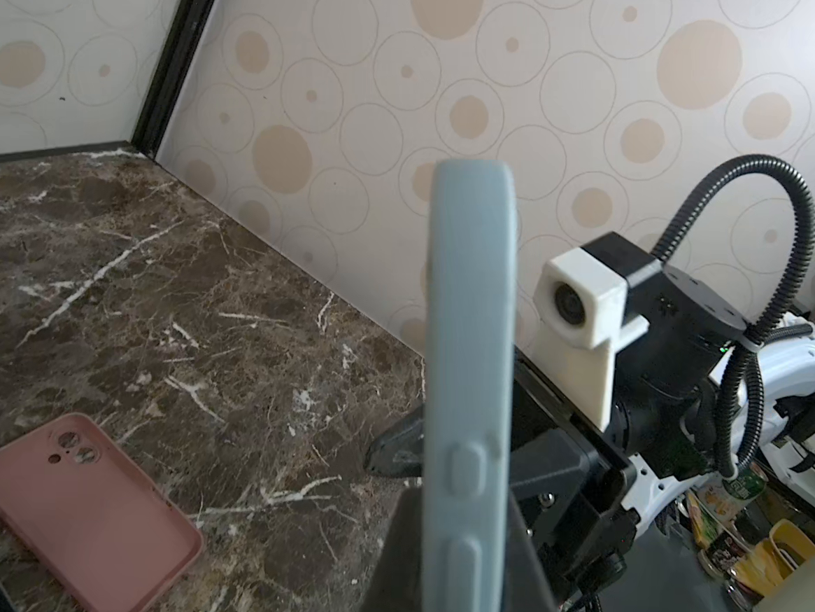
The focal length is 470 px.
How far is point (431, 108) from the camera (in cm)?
70.9
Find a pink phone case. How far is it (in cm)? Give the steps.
Location: (59, 482)
Edges: (19, 438), (163, 592)
Size in the image = √((163 − 19)² + (592 − 438)²) = 211 px
Physical size ≈ 15.1 cm
Distance from the camera = focal length × physical size / size in the image = 470 × 15.1 / 211 = 33.6 cm
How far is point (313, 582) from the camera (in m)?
0.390
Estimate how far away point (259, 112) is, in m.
0.758
